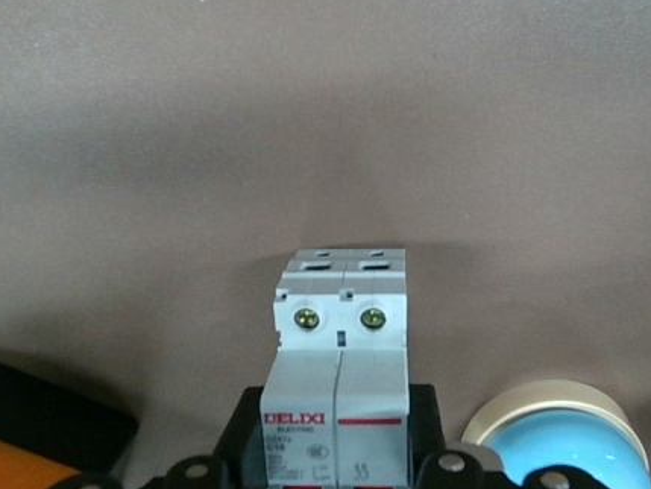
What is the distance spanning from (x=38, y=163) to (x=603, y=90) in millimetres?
182

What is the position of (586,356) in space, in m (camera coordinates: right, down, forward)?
(0.090, 0.039, 0.198)

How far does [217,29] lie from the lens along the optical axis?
0.178 meters

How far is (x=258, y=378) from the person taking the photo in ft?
0.712

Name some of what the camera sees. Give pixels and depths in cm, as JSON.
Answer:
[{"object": "circuit breaker", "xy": [339, 400], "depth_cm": 14.4}]

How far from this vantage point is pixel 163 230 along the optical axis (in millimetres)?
202

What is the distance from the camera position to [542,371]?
0.663ft

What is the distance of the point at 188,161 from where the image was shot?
19.3 cm

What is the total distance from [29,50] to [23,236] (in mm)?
63

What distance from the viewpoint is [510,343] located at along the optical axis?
7.88 inches

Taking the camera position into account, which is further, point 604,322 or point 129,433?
point 129,433

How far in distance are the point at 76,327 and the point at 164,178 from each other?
0.066m

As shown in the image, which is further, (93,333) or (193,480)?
(93,333)

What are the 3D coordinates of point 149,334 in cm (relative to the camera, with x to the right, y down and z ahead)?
(-6.2, 3.2, 21.7)

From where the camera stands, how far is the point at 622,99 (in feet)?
0.553

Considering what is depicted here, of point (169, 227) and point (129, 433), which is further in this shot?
point (129, 433)

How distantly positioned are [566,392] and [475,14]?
12.8 cm

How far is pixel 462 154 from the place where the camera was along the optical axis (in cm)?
18.1
